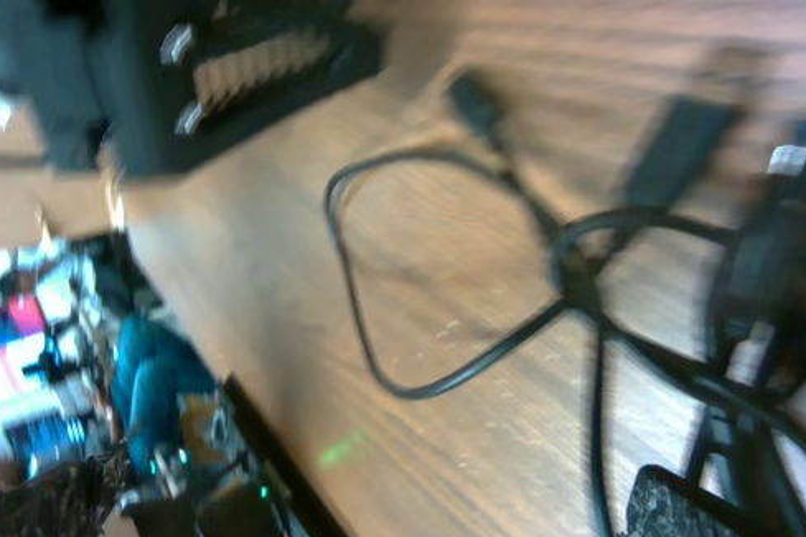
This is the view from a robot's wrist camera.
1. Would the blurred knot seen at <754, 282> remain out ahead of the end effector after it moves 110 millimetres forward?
No.
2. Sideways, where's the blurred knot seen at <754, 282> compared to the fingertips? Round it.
Right by 0.09 metres.
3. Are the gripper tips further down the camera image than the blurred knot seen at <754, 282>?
Yes.
